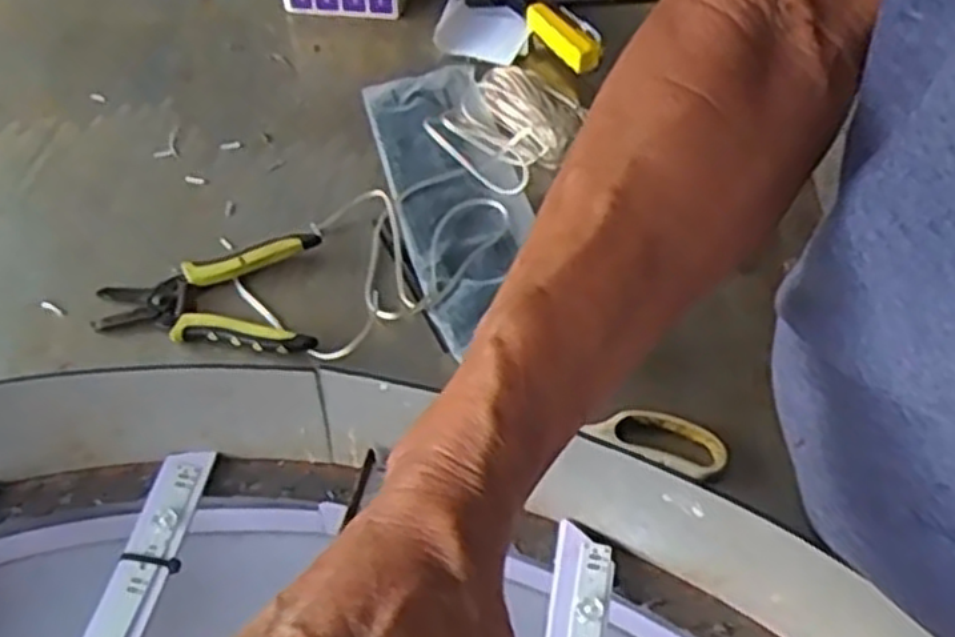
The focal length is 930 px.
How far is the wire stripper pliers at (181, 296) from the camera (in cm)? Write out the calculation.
Edges: (95, 329), (316, 338)
Actual size across the line of sight ~ 15.9 cm
Size in pixels = sqrt((316 - 95)**2 + (338 - 329)**2) = 221 px
Depth = focal length * actual size / size in pixels = 930 * 15.9 / 221 = 66.9 cm
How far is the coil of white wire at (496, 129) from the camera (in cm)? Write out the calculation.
Edges: (469, 86), (558, 167)
Actual size across the line of sight ~ 9.6 cm
Size in pixels = sqrt((558 - 469)**2 + (167 - 86)**2) = 120 px
Depth = focal length * actual size / size in pixels = 930 * 9.6 / 120 = 74.4 cm
